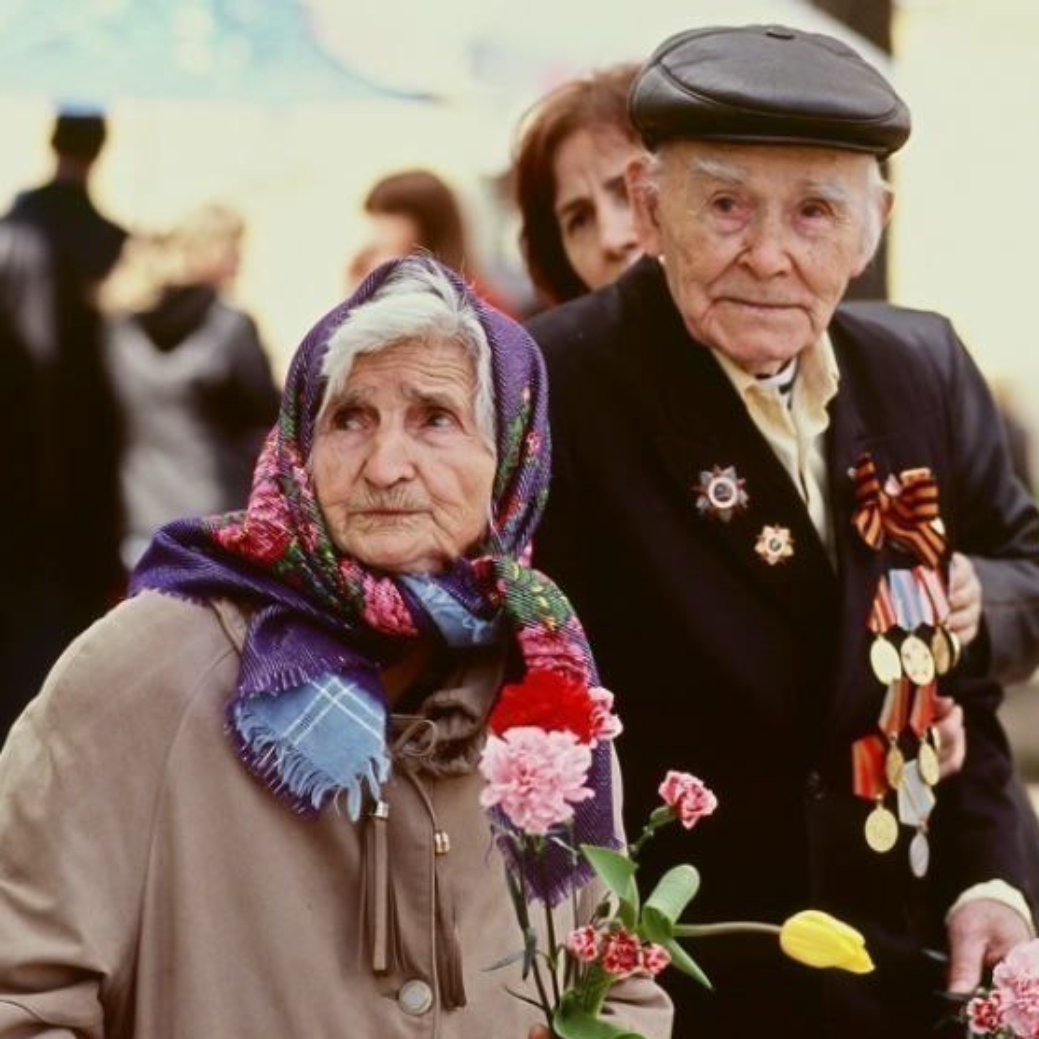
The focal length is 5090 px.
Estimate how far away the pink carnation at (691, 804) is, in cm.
528.5
